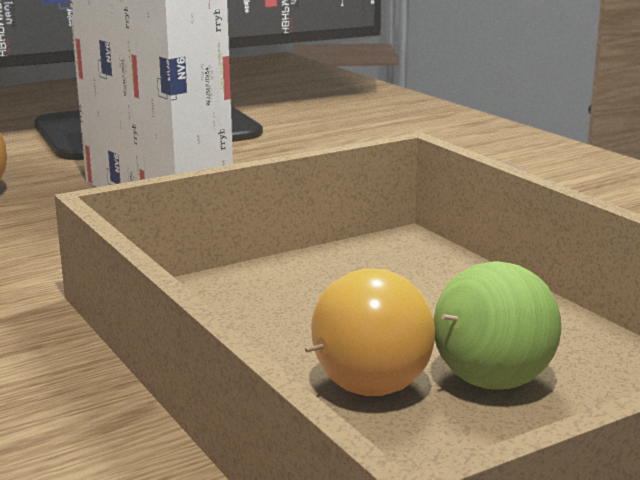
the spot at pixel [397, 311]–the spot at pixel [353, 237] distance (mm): 270
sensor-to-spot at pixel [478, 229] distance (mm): 770
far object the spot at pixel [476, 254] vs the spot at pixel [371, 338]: spot at pixel [476, 254]
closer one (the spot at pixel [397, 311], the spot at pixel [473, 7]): spot at pixel [397, 311]
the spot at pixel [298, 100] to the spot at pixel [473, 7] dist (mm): 2883
